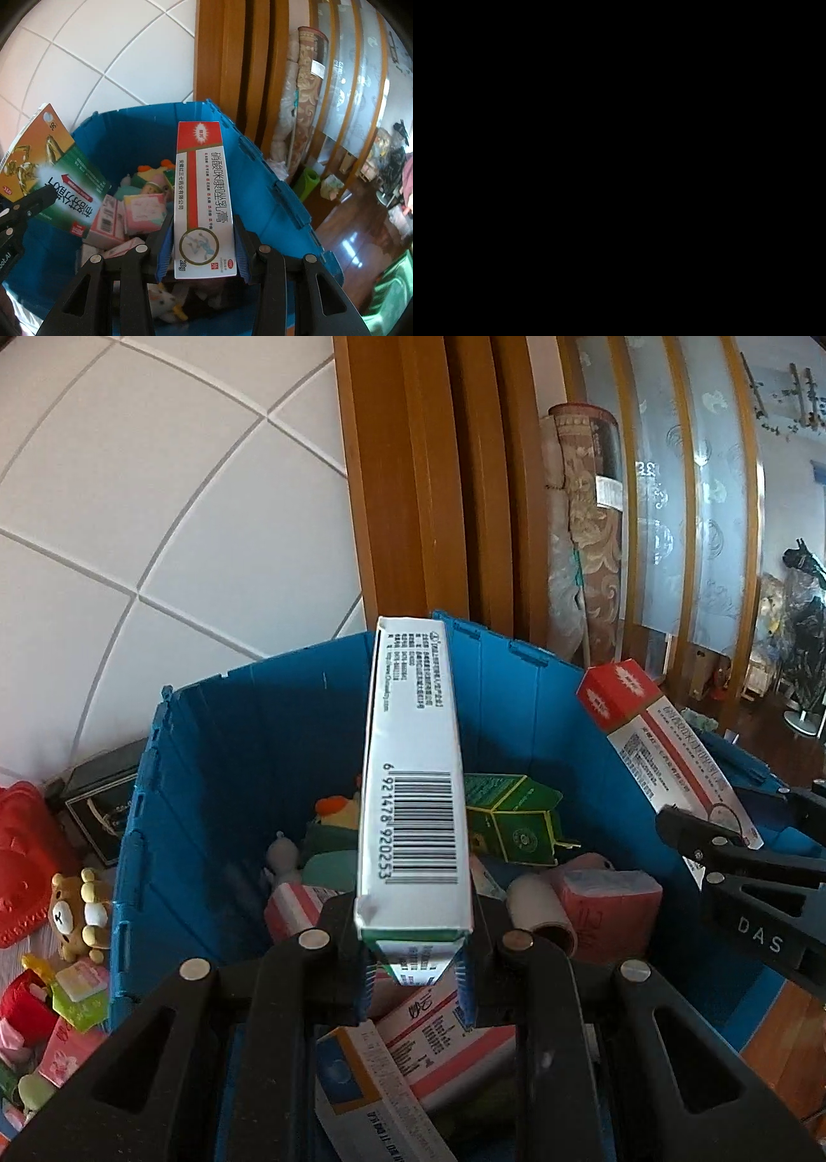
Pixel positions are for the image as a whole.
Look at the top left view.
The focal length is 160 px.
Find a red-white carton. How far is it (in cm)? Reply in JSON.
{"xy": [203, 199], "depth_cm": 11.0}
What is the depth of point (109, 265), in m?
0.06
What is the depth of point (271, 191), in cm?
17.1
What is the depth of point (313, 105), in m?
0.74
